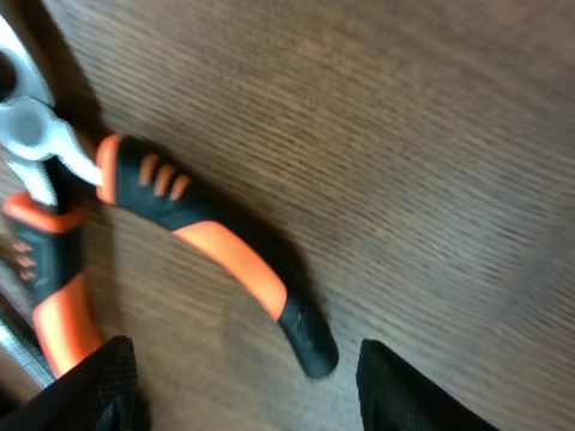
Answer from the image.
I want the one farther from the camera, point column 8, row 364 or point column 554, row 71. point column 8, row 364
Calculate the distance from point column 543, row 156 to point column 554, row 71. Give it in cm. 2.2
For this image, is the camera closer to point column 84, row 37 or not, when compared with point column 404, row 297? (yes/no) Yes
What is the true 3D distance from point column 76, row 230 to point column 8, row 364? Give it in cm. 6.5
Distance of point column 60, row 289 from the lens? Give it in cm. 10.9
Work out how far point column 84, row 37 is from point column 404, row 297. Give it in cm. 12.1
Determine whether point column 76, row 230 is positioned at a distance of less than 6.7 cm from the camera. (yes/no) No
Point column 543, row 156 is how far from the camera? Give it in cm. 11.4
